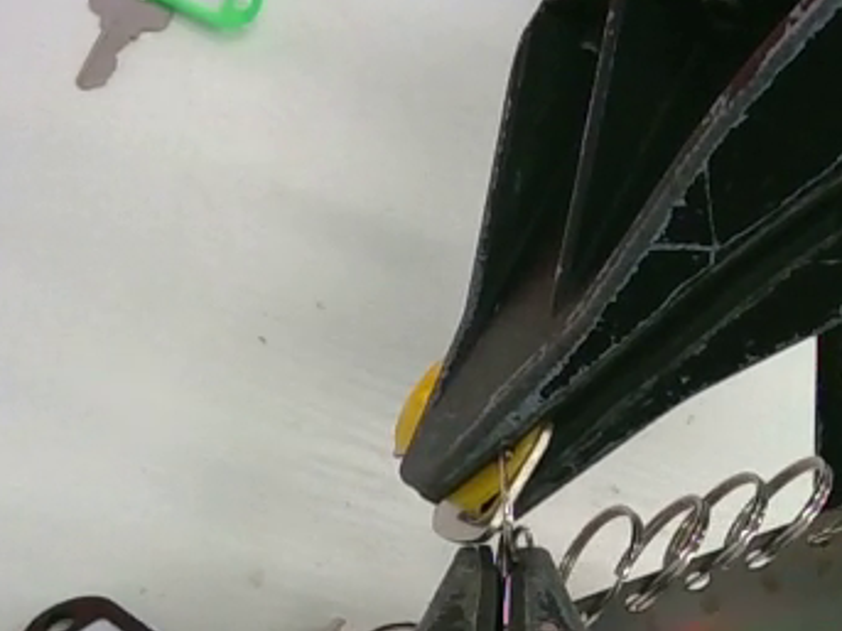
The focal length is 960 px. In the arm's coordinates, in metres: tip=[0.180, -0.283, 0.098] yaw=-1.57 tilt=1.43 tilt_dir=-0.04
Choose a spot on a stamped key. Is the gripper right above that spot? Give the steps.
Stamped key: pixel (128, 15)
Going straight down, the gripper lands at: (502, 566)
Gap right in the image ≈ -0.102 m
Gap up in the image ≈ 0.214 m
Image right, in the arm's axes = (cos(yaw), sin(yaw)) = (cos(-1.57), sin(-1.57)) = (0.001, -1.000)
Image up, in the arm's axes = (-sin(yaw), cos(yaw)) = (1.000, 0.001)
Move = gap right · image right + gap up · image up = -0.102 · (0.001, -1.000) + 0.214 · (1.000, 0.001) = (0.214, 0.102) m
Goal = tip + move = (0.180, -0.283) + (0.214, 0.102) = (0.394, -0.181) m
Length of the move = √(0.214² + 0.102²) = 0.237 m
Lined up (within 0.02 m)? 0.237 ≥ 0.02, so no
